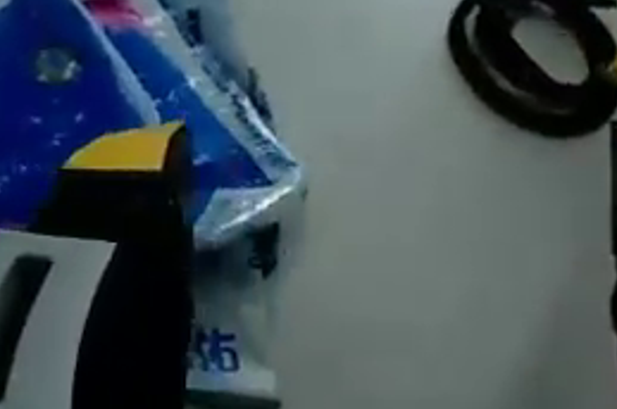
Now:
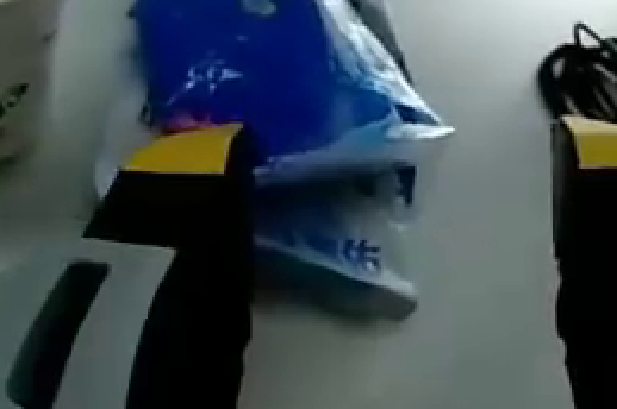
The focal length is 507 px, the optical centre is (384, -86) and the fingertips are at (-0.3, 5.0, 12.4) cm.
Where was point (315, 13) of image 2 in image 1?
[109, 65]
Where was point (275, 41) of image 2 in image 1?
[80, 110]
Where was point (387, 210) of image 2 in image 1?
[238, 290]
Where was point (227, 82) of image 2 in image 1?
[27, 178]
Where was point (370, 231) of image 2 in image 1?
[221, 317]
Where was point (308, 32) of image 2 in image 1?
[108, 90]
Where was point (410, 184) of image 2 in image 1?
[272, 245]
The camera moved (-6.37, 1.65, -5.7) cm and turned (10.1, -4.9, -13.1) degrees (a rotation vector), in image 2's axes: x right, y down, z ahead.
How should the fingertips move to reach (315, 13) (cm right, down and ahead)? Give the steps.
Same point in image 1: (109, 65)
Lens distortion: too large to triangulate
Estimated depth ≈ 20.7 cm
Right of the camera = (x - centre x) * depth / focal length = (315 - 384) * 20.7 / 507 = -2.8 cm
Down from the camera = (y - centre y) * depth / focal length = (13 - (-86)) * 20.7 / 507 = 4.0 cm
Offset = (right, down, depth) - fingertips = (-2.8, 4.0, 20.7) - (-0.3, 5.0, 12.4) = (-2.5, -1.0, 8.3) cm
Between the fingers? no
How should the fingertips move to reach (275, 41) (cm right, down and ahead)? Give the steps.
Same point in image 1: (80, 110)
Lens distortion: too large to triangulate
Estimated depth ≈ 19.0 cm
Right of the camera ≈ -4.3 cm
Down from the camera ≈ 5.0 cm
Offset = (right, down, depth) - fingertips = (-4.3, 5.0, 19.0) - (-0.3, 5.0, 12.4) = (-4.0, 0.0, 6.6) cm
Between the fingers? no
